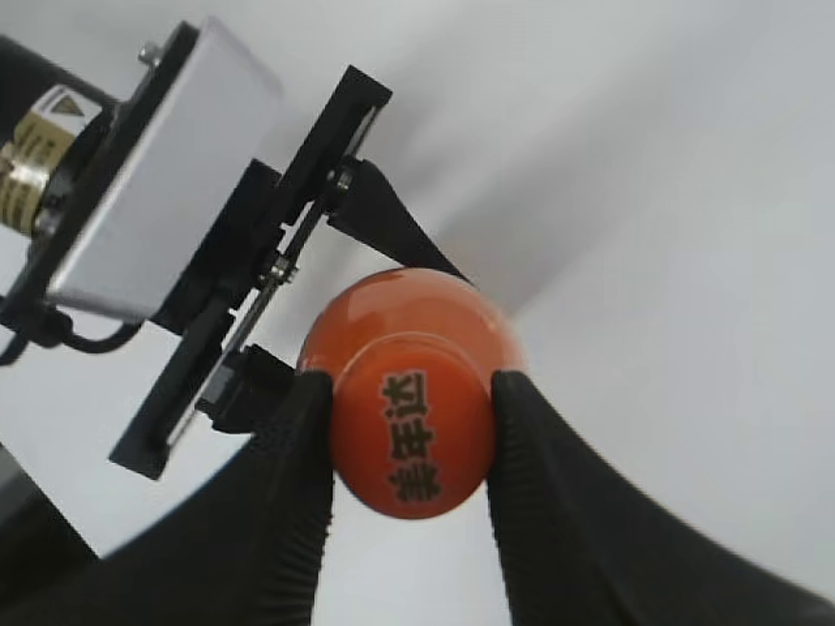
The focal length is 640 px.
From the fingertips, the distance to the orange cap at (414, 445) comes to 17 mm.
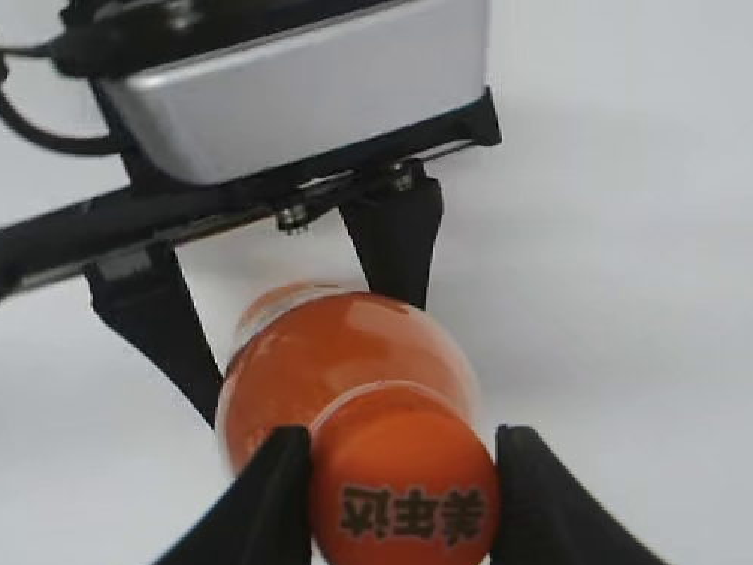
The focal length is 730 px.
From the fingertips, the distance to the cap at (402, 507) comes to 16 mm.
